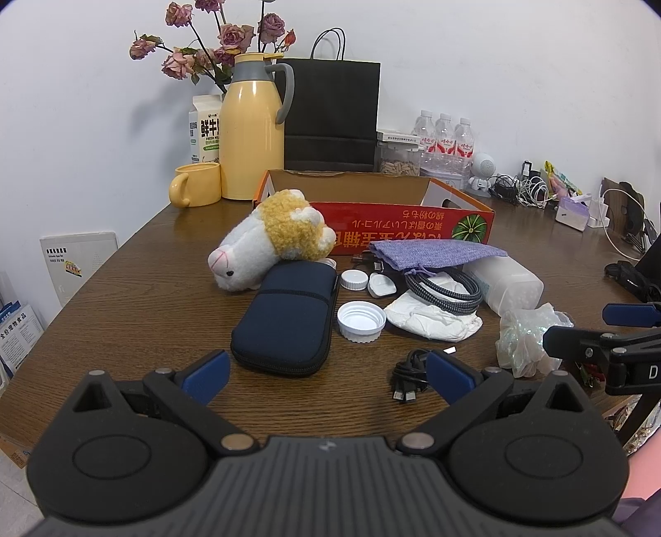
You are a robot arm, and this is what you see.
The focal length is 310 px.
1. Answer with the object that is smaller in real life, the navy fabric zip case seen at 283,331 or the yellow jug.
The navy fabric zip case.
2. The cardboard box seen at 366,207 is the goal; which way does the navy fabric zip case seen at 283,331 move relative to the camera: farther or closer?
Farther.
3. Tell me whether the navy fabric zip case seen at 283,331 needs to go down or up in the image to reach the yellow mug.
Up.
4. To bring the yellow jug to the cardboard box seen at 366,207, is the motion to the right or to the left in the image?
Right.
